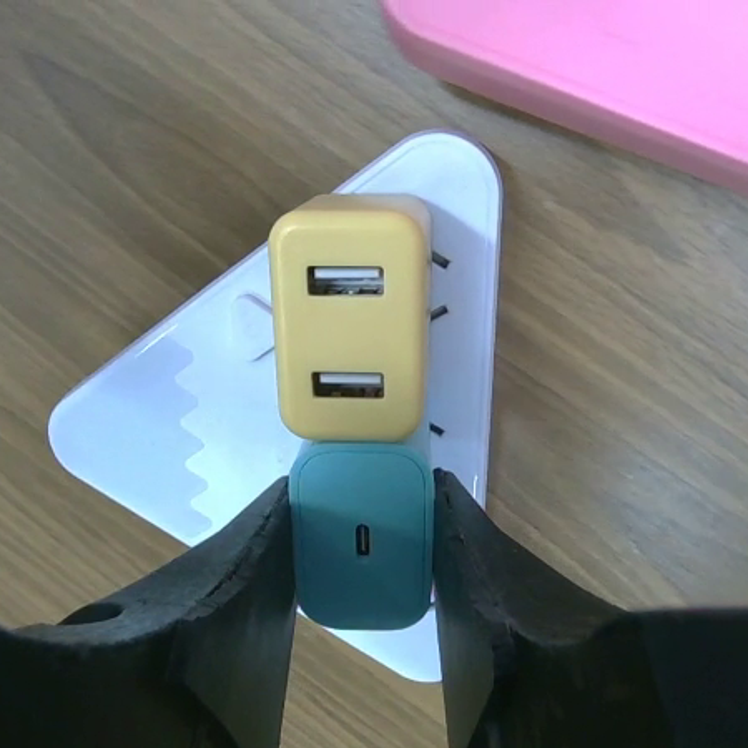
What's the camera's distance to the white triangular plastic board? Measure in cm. 16.6 cm.
